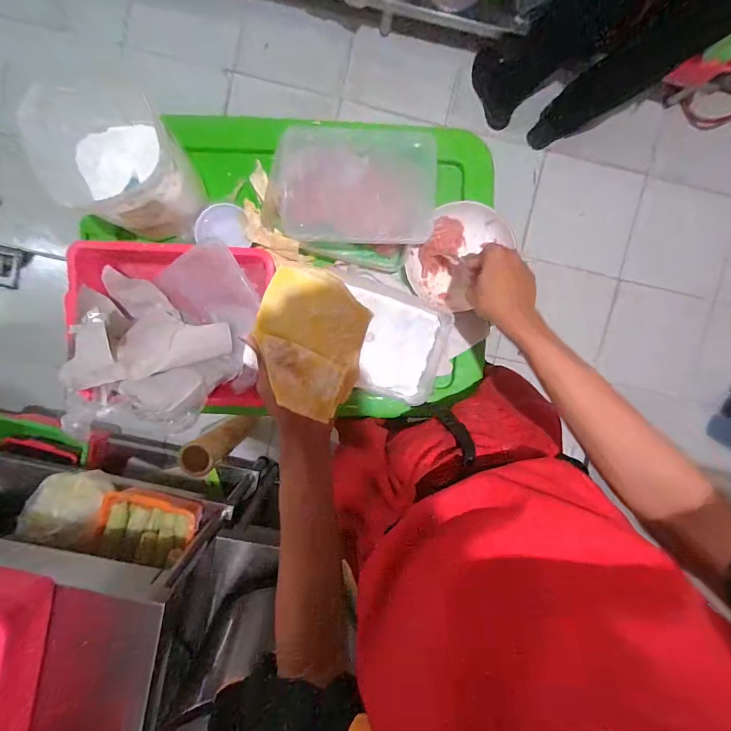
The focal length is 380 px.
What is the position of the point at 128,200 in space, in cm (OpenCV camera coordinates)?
(-30.5, -21.3, 49.0)

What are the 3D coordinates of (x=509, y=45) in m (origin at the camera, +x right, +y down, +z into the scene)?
(0.500, -1.115, 1.320)

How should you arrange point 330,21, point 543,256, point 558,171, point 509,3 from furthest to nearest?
point 543,256 → point 558,171 → point 330,21 → point 509,3

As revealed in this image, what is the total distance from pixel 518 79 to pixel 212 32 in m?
1.12

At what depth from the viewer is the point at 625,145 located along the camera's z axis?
1.48 meters

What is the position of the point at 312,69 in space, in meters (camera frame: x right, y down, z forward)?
(-0.200, -1.125, 1.440)

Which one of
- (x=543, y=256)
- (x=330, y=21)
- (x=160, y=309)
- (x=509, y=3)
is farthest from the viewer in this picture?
(x=543, y=256)

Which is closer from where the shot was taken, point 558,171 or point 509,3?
point 509,3

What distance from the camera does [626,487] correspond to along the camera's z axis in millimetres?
390

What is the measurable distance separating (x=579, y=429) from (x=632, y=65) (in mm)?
1580

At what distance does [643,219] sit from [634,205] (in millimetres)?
77

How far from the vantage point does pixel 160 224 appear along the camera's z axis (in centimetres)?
55.5

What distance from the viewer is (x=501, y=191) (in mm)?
1666

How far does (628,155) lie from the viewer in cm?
150.3

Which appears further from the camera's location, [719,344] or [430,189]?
[719,344]

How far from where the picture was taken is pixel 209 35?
1.35 meters

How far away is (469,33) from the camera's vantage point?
52.57 inches

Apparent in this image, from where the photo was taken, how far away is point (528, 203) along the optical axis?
1625mm

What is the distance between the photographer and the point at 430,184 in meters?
0.59

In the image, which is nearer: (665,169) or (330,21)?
(330,21)

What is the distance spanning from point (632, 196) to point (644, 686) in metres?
1.89

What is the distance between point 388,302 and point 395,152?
0.751 feet

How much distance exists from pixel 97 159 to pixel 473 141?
0.59 metres
